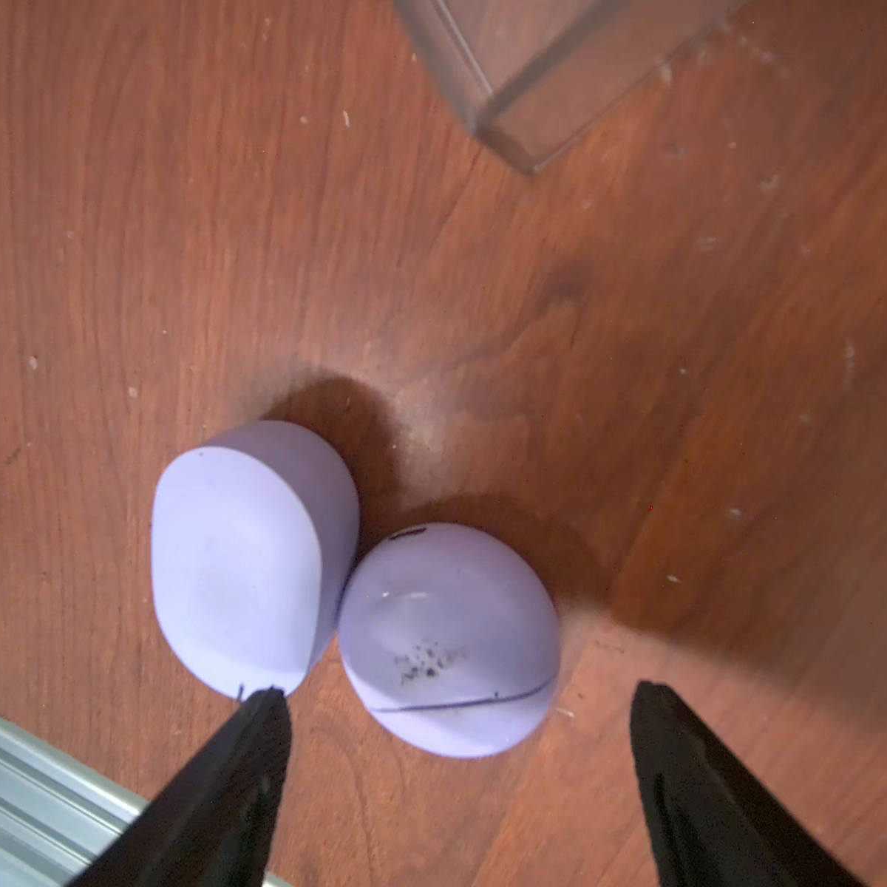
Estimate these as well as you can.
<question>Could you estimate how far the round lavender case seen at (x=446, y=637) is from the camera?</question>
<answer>0.095 m.</answer>
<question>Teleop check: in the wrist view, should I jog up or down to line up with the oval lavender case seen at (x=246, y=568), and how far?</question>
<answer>0.022 m up.</answer>
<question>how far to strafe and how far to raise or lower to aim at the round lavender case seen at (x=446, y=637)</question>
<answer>0.004 m left / 0.013 m up.</answer>
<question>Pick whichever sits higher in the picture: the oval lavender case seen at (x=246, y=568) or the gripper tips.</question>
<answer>The oval lavender case seen at (x=246, y=568).</answer>
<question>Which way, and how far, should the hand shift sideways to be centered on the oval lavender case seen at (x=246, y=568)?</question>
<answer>0.044 m left.</answer>
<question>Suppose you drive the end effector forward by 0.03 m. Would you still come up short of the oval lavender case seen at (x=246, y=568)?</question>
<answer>No.</answer>
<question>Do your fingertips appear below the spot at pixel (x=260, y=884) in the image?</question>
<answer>No.</answer>
